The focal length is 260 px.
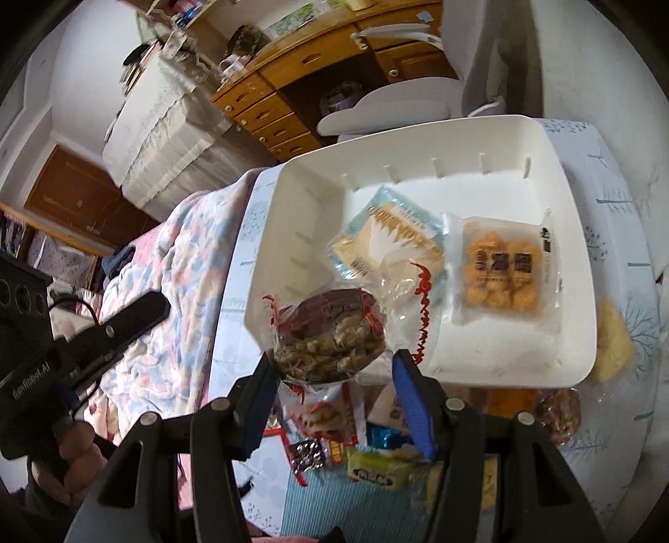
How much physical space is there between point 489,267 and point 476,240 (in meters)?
0.028

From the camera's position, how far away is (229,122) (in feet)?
3.780

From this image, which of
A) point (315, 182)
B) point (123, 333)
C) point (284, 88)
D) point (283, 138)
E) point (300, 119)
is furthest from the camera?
point (283, 138)

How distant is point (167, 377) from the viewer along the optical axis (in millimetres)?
694

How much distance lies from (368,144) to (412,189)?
7.7 centimetres

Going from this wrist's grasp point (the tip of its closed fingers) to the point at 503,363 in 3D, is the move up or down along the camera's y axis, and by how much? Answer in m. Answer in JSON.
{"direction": "down", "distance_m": 0.031}

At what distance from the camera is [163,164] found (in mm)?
1293

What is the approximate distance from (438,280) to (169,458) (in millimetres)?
230

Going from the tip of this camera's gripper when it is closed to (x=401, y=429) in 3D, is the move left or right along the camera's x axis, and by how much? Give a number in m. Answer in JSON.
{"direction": "right", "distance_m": 0.056}

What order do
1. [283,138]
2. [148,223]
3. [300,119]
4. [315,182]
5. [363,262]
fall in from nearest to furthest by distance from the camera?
[363,262]
[315,182]
[300,119]
[283,138]
[148,223]

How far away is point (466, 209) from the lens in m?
0.244

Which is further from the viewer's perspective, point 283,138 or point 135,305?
point 283,138

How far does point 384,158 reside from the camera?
0.865ft

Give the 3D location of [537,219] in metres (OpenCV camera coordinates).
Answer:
(0.210, -0.072, 0.199)

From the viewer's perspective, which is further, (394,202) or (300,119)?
(300,119)

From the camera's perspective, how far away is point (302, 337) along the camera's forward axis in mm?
101

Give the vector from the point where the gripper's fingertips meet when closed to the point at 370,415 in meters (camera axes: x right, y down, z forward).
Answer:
(0.030, 0.076, 0.076)

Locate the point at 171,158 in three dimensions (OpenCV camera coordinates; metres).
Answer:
(-1.052, -0.830, 1.245)

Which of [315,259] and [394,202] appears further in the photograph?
[315,259]

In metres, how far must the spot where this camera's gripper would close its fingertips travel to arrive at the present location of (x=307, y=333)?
0.035

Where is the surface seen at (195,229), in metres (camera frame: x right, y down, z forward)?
(-0.510, -0.212, 0.818)

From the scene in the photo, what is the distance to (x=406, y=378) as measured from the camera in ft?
0.306

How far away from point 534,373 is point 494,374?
1.55 inches

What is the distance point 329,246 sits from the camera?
1.044 ft

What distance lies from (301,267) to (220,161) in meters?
1.376

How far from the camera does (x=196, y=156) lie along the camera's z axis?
4.018 ft

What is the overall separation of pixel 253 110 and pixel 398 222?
4.061ft
